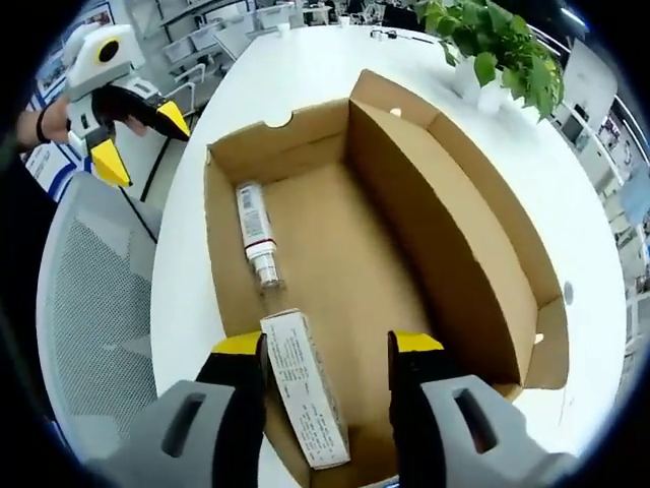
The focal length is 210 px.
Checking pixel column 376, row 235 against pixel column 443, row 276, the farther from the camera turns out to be pixel column 376, row 235.
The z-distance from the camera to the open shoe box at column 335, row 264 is 20.2 centimeters.
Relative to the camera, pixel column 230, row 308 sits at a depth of 11.7 centimeters.
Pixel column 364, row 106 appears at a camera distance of 18.2 centimeters.
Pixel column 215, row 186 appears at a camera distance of 16.7 centimeters.
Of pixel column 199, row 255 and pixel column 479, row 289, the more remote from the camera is pixel column 199, row 255.
